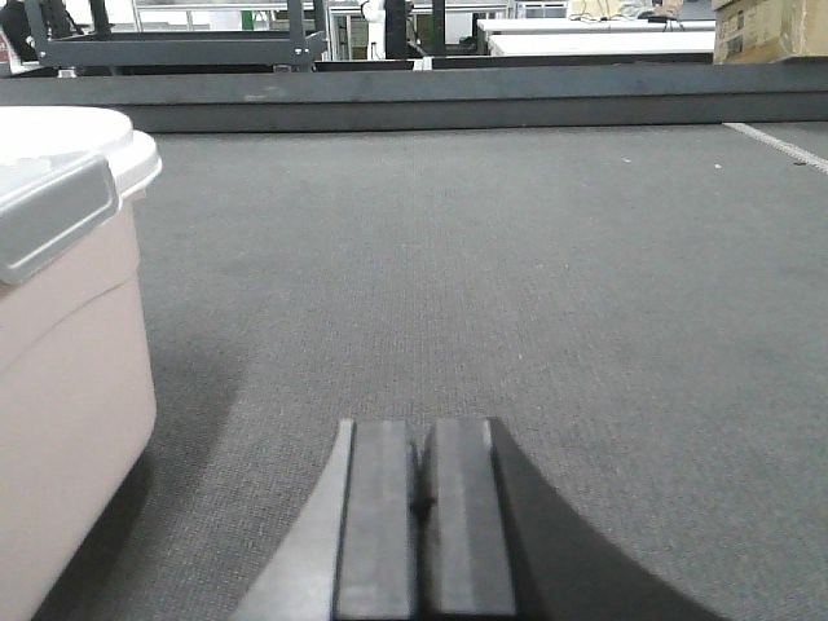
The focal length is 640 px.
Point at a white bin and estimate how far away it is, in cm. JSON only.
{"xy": [75, 381], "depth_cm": 23.3}
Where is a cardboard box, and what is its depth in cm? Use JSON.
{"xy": [757, 31], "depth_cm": 100.5}
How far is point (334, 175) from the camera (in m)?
0.768
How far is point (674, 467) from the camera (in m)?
0.299
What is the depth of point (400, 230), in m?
0.592
